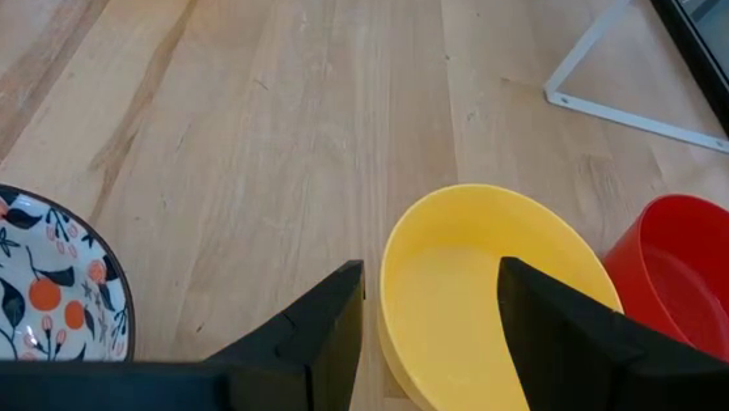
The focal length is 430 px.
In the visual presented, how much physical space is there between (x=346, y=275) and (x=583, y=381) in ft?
0.162

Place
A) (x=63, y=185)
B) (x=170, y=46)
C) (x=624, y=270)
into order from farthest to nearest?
(x=170, y=46) → (x=624, y=270) → (x=63, y=185)

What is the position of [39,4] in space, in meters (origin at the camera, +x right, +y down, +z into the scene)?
(-0.193, -0.120, 0.260)

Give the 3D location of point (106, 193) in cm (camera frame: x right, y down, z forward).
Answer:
(-12.3, -0.6, 20.9)

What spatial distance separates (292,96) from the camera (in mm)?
273

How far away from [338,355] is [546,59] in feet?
1.259

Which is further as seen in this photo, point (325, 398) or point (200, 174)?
point (200, 174)

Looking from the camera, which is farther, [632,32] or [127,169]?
[632,32]

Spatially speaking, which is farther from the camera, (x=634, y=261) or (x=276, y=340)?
(x=634, y=261)

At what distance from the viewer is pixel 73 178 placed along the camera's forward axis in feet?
0.684

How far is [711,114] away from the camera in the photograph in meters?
0.407

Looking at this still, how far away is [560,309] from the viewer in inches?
2.86

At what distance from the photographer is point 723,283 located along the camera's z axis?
0.265 m

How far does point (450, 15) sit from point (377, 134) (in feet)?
0.571

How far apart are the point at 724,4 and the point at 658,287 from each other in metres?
3.532

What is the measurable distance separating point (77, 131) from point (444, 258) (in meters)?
0.202

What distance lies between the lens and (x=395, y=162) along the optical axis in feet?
0.873

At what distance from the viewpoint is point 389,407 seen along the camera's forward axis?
18.9 centimetres

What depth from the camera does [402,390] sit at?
19.5 cm

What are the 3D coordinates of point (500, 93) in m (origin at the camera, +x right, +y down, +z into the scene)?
(0.109, -0.090, 0.333)

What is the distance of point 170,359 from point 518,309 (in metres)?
0.150

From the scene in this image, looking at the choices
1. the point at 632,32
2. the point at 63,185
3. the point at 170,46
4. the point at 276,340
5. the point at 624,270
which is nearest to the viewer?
the point at 276,340

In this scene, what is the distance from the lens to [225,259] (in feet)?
0.678
